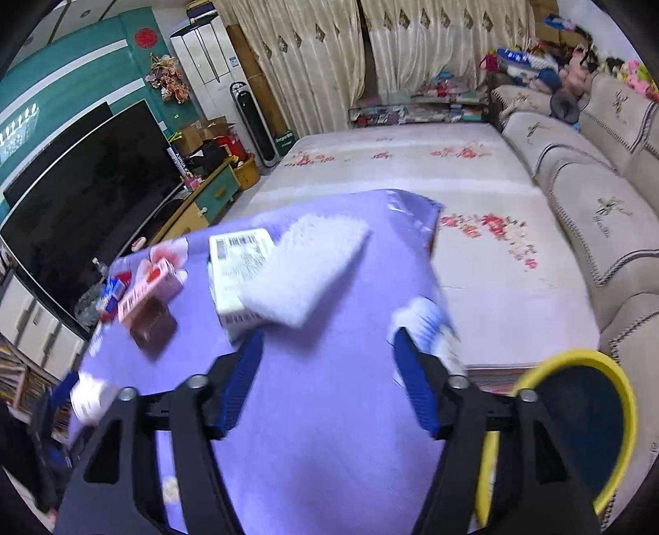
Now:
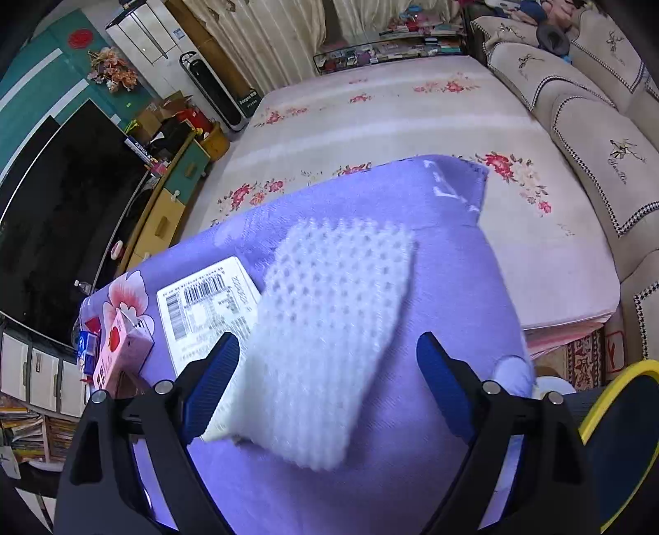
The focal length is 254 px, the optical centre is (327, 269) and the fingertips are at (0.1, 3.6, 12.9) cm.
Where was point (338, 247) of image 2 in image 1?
[324, 224]
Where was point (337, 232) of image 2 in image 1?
[327, 220]
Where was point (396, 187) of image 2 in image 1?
[367, 202]
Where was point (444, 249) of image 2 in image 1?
[387, 235]
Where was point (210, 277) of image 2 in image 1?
[247, 235]
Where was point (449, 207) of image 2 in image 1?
[397, 216]
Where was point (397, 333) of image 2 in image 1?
[349, 273]
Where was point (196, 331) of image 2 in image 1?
[233, 258]
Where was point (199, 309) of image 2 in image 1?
[237, 248]
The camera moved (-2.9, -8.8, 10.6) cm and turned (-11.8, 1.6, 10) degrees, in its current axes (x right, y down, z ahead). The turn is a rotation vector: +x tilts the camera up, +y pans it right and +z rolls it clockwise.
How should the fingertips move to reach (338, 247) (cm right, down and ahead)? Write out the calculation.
In image 1: (324, 224)
Lens distortion: small
With the camera's turn undone = (324, 224) rotated by (11.8, -1.6, -10) degrees = (304, 169)
Shift in y = 169 − 247 = -78 px
Pixels from centre = 169 − 269 = -100 px
Depth = (focal length × move down − pixels from centre × move ahead) ÷ shift = (254 × (-8.8) − (-100) × 10.6) ÷ (-78) = (-2235.2 − (-1060)) ÷ (-78) = -1175.2 ÷ (-78) = 15.1 cm
Right of the camera = (x − centre x) × depth ÷ focal length = (338 − 327) × 15.1 ÷ 254 = 0.7 cm
Down from the camera = (y − centre y) × depth ÷ focal length = (247 − 269) × 15.1 ÷ 254 = -1.3 cm
Offset = (right, down, depth) − fingertips = (0.7, -1.3, 15.1) − (0.1, 3.6, 12.9) = (0.6, -4.9, 2.2) cm
Is that point where the fingertips would close? no
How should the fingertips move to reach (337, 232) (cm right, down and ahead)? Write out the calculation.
In image 1: (327, 220)
Lens distortion: small
With the camera's turn undone = (327, 220) rotated by (11.8, -1.6, -10) degrees = (306, 164)
Shift in y = 164 − 232 = -68 px
Pixels from centre = 164 − 269 = -105 px
Depth = (focal length × move down − pixels from centre × move ahead) ÷ shift = (254 × (-8.8) − (-105) × 10.6) ÷ (-68) = (-2235.2 − (-1113)) ÷ (-68) = -1122.2 ÷ (-68) = 16.5 cm
Right of the camera = (x − centre x) × depth ÷ focal length = (337 − 327) × 16.5 ÷ 254 = 0.6 cm
Down from the camera = (y − centre y) × depth ÷ focal length = (232 − 269) × 16.5 ÷ 254 = -2.4 cm
Offset = (right, down, depth) − fingertips = (0.6, -2.4, 16.5) − (0.1, 3.6, 12.9) = (0.5, -6.0, 3.6) cm
Is that point where the fingertips would close? no
